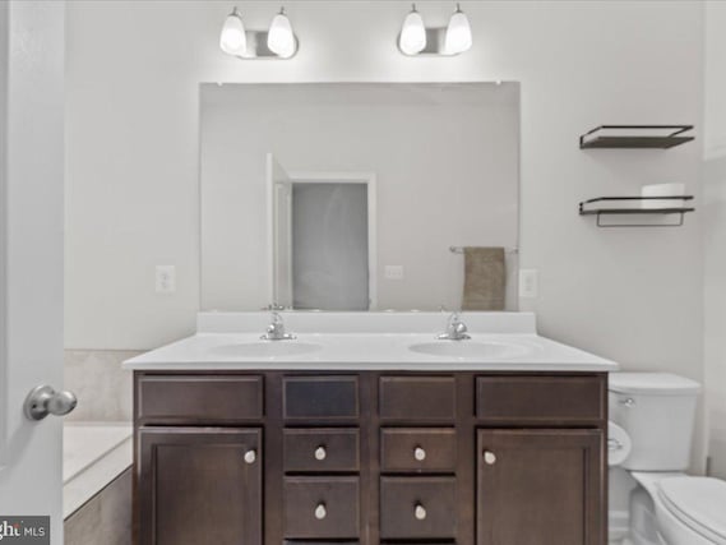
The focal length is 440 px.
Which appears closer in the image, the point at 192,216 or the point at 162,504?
the point at 162,504

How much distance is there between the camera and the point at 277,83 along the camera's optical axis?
196 cm

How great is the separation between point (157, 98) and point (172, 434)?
56.6 inches

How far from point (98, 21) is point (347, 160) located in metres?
1.25

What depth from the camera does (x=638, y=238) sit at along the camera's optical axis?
1925 mm

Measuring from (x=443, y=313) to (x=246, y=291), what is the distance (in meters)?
0.88

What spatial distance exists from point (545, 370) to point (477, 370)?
8.4 inches

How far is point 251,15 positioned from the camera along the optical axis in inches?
77.0

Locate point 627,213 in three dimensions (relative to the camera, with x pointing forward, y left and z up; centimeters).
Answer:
(189, -115, 26)

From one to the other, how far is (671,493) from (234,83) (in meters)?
2.34

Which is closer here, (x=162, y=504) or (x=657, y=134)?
(x=162, y=504)

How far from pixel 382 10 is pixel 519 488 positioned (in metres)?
1.97

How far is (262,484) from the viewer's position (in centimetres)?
138

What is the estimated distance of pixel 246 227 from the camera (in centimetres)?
197

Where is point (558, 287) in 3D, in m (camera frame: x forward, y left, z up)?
(1.94, -0.87, -0.07)

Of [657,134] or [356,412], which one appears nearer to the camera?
[356,412]

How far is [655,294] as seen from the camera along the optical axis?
6.31ft

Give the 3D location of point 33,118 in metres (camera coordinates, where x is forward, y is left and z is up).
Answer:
(0.78, 0.58, 0.27)

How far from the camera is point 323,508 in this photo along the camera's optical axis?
1.38 meters

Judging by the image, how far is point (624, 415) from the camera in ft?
5.67

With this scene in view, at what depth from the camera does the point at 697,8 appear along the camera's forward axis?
6.29 ft
